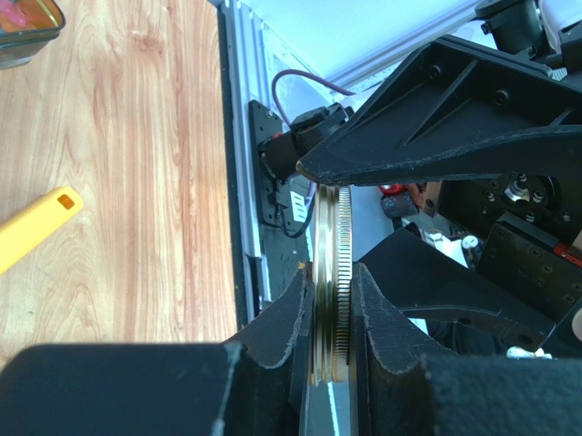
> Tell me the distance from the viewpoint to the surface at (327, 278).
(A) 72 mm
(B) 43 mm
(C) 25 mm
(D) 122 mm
D
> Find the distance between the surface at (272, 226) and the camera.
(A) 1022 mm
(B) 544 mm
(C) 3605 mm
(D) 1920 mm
B
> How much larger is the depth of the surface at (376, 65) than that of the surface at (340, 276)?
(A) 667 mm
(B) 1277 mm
A
